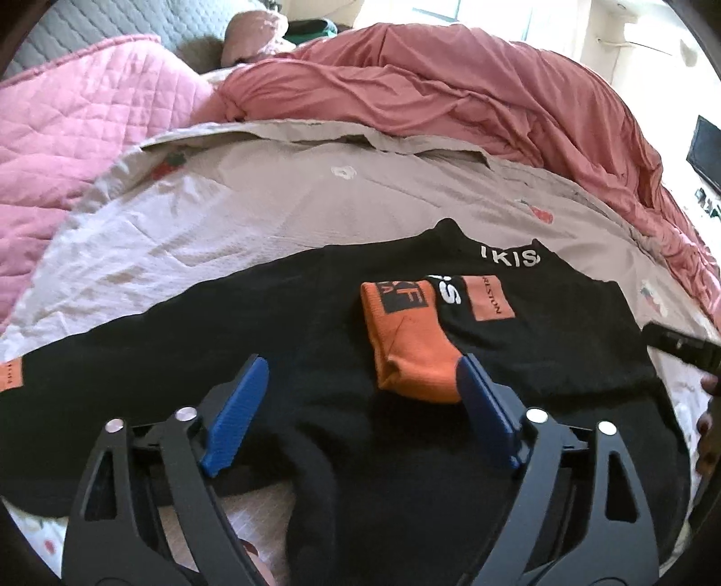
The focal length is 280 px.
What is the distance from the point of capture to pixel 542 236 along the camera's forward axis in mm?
326

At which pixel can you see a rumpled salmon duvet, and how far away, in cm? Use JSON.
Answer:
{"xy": [450, 99], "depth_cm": 44.1}

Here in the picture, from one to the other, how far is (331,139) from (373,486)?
0.440 m

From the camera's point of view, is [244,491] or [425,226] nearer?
[244,491]

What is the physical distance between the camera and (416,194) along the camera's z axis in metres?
0.334

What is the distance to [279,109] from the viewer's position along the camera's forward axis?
17.32 inches

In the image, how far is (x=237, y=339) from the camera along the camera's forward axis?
0.497 ft

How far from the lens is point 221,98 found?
458 mm

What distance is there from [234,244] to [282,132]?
0.793 feet

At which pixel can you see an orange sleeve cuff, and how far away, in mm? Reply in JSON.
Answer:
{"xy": [410, 342], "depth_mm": 160}

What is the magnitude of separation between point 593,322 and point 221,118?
28.45 inches

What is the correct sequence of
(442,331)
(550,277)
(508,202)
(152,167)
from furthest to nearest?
(508,202)
(152,167)
(550,277)
(442,331)

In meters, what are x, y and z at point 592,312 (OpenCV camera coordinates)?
(0.256, 0.027, 0.224)

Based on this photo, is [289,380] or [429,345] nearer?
[289,380]

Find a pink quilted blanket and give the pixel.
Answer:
[81, 117]

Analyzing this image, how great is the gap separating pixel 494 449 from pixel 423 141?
0.483 metres

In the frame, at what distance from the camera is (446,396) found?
13.6 cm

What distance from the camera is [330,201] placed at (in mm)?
292

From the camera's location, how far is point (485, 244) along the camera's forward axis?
0.868 feet

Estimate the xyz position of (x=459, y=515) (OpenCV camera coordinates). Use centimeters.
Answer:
(5.0, 11.3, 9.6)
